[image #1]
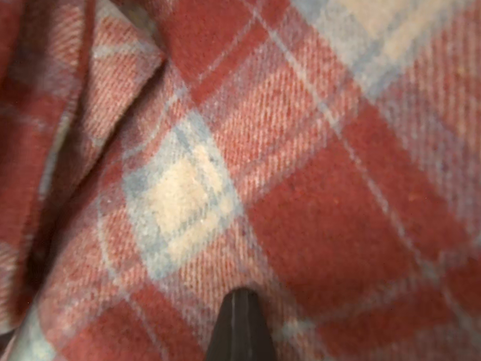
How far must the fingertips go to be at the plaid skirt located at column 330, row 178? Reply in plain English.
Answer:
Something like 2.1 in.
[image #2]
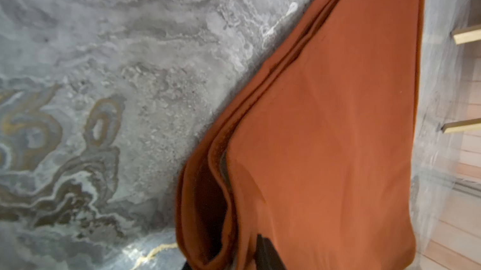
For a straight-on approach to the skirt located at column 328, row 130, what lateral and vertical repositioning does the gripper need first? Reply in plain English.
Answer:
The move is 2.7 in right and 0.7 in up.
